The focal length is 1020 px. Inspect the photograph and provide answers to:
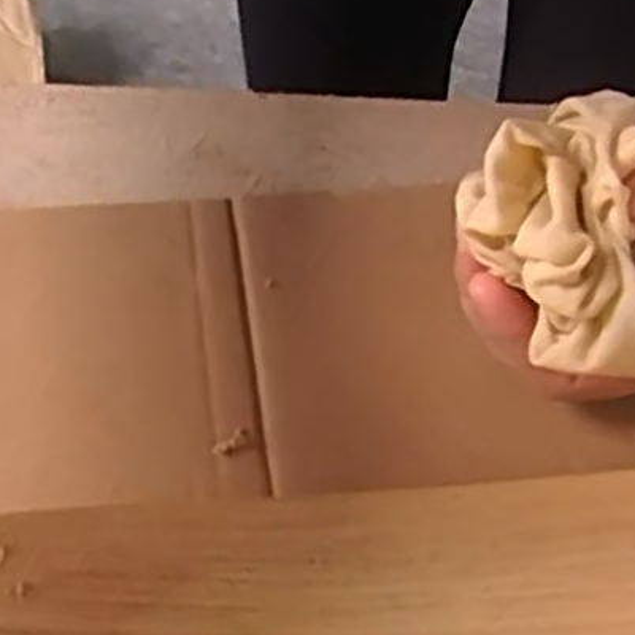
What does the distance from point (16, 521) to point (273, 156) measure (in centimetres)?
18.4

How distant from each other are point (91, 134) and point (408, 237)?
135 millimetres

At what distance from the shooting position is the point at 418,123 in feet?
1.390

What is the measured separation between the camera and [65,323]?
34.9 centimetres

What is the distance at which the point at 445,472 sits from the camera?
32.5 centimetres

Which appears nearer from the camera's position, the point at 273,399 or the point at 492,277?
the point at 492,277

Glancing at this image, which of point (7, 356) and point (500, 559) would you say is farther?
point (7, 356)

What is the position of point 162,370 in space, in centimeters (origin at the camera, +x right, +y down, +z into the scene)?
(-5.2, 1.8, 34.5)

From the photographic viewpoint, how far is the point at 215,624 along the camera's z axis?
0.277 metres

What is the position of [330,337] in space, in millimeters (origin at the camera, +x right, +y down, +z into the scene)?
(5, 7, 355)

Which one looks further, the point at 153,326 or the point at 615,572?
the point at 153,326

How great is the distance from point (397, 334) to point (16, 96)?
0.188 meters

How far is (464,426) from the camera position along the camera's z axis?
13.23 inches

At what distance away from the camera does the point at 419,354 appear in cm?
35.3

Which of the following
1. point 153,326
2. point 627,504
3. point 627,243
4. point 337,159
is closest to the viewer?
point 627,243

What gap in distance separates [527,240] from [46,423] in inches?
6.40

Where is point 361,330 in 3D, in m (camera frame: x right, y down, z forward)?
(0.015, 0.005, 0.357)

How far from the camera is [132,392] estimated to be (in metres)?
0.340

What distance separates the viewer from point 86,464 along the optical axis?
32.5cm

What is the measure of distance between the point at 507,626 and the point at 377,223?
0.159m

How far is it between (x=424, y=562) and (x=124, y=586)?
0.086m

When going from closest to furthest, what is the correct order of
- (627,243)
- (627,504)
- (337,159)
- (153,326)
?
(627,243)
(627,504)
(153,326)
(337,159)

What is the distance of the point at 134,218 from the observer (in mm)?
379
